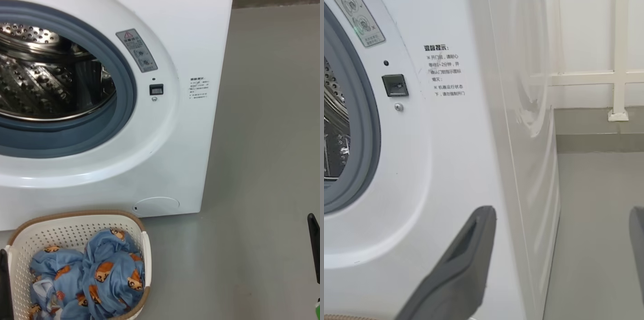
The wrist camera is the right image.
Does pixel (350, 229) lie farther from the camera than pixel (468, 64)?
Yes.
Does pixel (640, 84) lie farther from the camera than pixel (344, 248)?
Yes.
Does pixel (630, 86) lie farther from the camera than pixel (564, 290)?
Yes.
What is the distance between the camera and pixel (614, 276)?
Its depth is about 630 mm.
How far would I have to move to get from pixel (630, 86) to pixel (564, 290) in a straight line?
It comes to 793 mm.
